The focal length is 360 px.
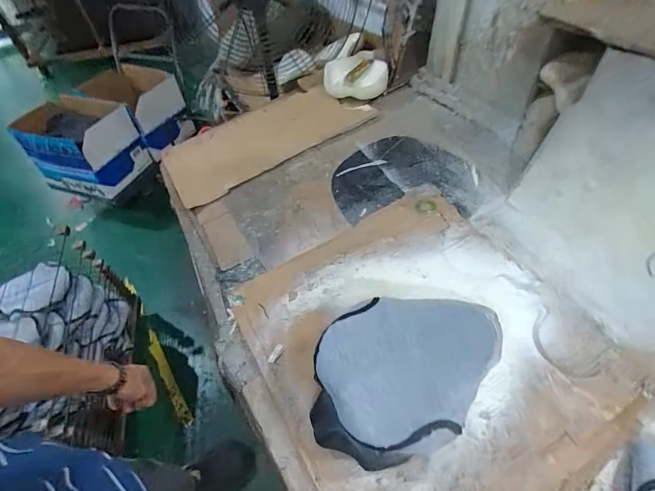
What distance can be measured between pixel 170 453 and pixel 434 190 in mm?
1210

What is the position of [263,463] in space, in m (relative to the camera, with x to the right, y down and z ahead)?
(-0.214, 0.728, 1.205)

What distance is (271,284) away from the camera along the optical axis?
2.538 feet

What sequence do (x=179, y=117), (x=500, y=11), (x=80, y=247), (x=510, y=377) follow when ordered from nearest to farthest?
(x=510, y=377)
(x=500, y=11)
(x=80, y=247)
(x=179, y=117)

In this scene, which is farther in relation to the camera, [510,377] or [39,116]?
[39,116]

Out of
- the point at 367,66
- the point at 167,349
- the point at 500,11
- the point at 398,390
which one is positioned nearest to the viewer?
the point at 398,390

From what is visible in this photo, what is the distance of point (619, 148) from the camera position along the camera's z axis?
2.288 feet

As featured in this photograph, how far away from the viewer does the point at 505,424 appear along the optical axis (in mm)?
565

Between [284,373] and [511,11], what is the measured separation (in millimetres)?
947

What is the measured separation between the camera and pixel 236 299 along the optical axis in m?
0.766

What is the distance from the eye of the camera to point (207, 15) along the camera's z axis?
1273 mm

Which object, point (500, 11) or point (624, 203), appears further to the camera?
point (500, 11)

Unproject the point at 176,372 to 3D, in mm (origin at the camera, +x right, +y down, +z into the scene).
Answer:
(-618, 519, 1470)

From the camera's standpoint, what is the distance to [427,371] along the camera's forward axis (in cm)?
49.0

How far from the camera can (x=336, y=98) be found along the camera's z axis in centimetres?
111.4

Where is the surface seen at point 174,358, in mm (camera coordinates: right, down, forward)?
(-639, 473, 1505)

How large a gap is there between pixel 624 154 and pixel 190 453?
4.808 ft

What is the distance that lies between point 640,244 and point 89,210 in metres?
2.524

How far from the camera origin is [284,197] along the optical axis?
0.932 meters

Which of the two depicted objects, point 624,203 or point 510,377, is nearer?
point 510,377

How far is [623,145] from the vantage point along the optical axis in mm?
693

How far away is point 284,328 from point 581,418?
0.512 meters

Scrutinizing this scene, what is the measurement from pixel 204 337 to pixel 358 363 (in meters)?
1.214
